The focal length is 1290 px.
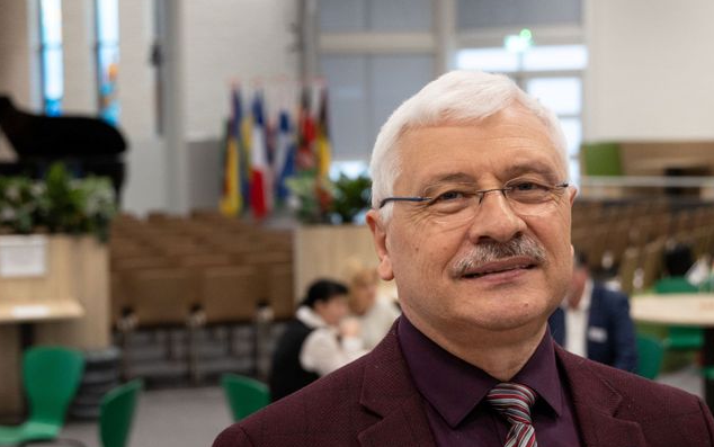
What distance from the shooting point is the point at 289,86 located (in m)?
19.0

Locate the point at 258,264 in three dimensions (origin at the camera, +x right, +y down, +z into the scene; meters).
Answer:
(-0.80, 0.33, 10.46)

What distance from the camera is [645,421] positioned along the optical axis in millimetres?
1432

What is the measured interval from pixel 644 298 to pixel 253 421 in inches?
282

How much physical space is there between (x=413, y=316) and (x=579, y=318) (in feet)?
16.6

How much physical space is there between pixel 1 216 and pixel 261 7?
445 inches

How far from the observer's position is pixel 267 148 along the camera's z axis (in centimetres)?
1861

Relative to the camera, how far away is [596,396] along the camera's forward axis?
1.43 meters

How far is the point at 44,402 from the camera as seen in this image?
668 cm

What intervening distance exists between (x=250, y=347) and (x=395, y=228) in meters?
10.2

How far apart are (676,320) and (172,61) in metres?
11.8

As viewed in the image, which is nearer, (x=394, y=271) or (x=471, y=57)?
(x=394, y=271)

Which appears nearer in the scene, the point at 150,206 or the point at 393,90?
the point at 150,206

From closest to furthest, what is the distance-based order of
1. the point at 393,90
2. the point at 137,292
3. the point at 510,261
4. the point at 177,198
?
1. the point at 510,261
2. the point at 137,292
3. the point at 177,198
4. the point at 393,90

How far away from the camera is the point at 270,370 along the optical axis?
5.84 meters

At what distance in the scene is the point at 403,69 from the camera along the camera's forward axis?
22372 millimetres

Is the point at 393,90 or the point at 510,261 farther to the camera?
the point at 393,90

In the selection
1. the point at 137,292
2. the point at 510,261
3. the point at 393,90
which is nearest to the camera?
the point at 510,261

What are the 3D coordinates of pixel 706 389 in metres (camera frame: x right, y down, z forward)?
(2.03, 0.96, 7.53)

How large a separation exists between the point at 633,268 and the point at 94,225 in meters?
4.18

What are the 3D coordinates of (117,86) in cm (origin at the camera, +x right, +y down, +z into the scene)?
(-343, -197, 1836)

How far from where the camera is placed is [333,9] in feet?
70.9

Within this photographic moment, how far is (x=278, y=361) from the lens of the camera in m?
5.81
